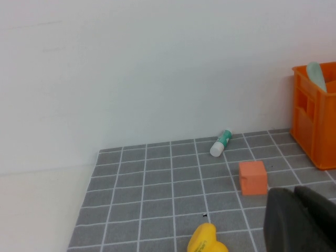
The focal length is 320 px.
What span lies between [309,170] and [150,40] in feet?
1.149

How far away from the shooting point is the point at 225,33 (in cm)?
56.6

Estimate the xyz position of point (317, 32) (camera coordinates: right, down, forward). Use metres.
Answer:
(0.269, -0.172, 0.567)

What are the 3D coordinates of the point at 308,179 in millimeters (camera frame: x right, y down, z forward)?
(222, 77, 498)

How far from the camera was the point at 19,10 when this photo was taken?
550 millimetres

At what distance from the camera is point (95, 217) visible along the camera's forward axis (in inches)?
19.10

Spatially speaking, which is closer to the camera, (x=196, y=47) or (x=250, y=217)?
(x=250, y=217)

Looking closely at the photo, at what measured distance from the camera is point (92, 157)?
681mm

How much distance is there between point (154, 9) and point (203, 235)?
380mm

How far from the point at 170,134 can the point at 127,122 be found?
0.306ft

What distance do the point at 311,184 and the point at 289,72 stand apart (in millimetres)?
221

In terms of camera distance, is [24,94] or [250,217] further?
[24,94]

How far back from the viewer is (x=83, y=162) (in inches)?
27.01

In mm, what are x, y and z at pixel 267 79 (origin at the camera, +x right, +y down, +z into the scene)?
(191, -95, 605)

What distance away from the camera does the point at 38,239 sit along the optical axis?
491mm

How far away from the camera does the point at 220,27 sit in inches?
22.12

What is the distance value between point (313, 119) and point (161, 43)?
28.8 cm

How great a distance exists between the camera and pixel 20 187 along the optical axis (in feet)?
2.076

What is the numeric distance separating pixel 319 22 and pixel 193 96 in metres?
0.255

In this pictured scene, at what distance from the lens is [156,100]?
0.623 meters
